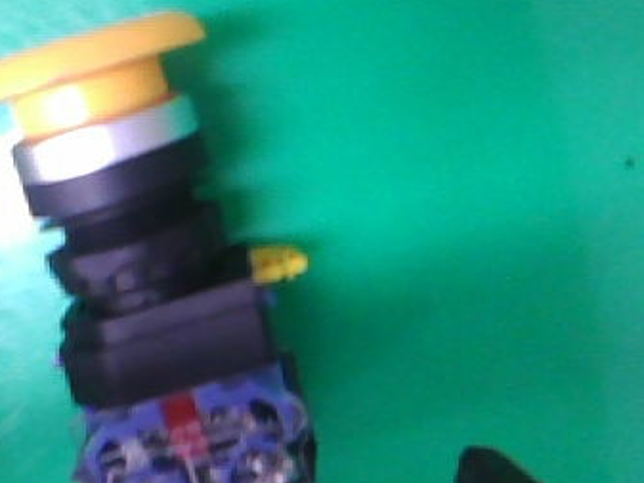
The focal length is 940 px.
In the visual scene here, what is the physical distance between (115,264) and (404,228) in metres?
0.058

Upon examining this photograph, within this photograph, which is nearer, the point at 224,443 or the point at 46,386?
the point at 224,443

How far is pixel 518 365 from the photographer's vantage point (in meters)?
0.174

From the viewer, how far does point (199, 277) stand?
0.138m

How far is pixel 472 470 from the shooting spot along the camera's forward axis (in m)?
0.109

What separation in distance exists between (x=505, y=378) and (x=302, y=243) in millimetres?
44

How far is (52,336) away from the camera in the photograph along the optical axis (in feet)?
0.539

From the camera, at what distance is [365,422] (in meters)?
0.173

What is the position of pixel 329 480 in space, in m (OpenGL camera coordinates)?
(0.001, -0.044, -0.173)

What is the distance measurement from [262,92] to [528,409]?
74 mm

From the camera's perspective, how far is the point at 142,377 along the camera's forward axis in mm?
136

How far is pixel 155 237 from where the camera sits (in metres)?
0.134

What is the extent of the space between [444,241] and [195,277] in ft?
0.170

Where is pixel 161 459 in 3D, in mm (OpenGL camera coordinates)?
(-24, -33, -138)

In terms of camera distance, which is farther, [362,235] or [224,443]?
[362,235]

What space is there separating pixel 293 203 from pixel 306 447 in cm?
4.5

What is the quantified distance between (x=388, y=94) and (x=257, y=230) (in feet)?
0.108

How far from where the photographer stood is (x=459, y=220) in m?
0.170

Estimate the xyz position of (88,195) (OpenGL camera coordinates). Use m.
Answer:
(-0.032, 0.006, -0.128)

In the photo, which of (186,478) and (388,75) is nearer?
(186,478)

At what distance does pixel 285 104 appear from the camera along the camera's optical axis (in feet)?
0.541
